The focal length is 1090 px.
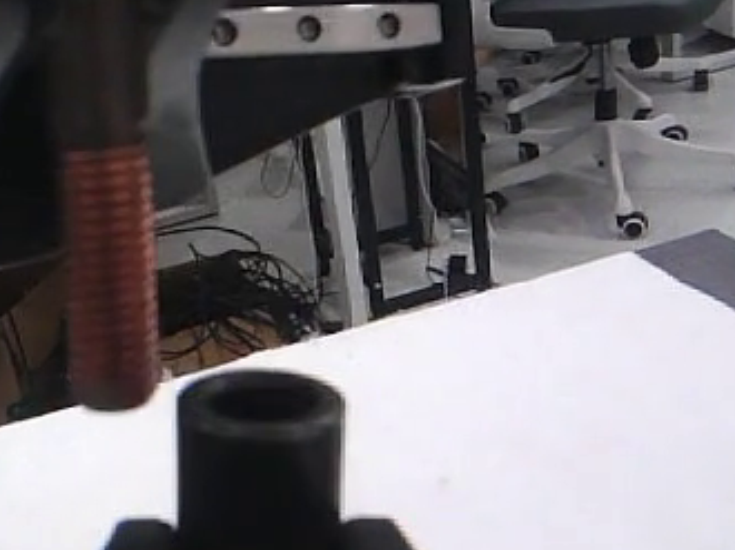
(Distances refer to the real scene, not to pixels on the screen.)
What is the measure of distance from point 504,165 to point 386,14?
2911 mm

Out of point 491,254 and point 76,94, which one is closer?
point 76,94

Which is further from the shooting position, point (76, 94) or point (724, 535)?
point (724, 535)

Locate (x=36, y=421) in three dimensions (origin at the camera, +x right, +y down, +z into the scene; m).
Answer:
(-0.226, 0.101, 0.728)

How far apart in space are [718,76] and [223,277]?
6.648 ft

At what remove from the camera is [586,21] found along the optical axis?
2548 millimetres

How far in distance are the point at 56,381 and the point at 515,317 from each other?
1.48 m

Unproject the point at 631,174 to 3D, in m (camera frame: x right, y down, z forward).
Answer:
(0.686, -0.261, 2.959)

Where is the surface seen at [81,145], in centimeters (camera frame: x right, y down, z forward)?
(-2.9, -1.3, 10.9)

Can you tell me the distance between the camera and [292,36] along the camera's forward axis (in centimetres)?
18.8

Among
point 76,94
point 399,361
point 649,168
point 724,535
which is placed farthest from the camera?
point 649,168

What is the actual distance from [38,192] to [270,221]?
111.55 inches

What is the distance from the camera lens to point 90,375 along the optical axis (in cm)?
11.5

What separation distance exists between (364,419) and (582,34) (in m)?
2.04

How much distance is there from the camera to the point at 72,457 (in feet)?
2.23

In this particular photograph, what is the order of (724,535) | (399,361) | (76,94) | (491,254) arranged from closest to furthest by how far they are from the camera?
(76,94)
(724,535)
(399,361)
(491,254)

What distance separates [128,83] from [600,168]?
2.98 meters

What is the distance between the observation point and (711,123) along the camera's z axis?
3.23 meters

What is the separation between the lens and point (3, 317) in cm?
203.3

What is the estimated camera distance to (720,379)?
0.68 meters

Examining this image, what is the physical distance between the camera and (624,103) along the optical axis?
309.2cm

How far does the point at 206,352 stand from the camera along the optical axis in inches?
80.28

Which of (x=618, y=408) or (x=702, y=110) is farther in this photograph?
(x=702, y=110)
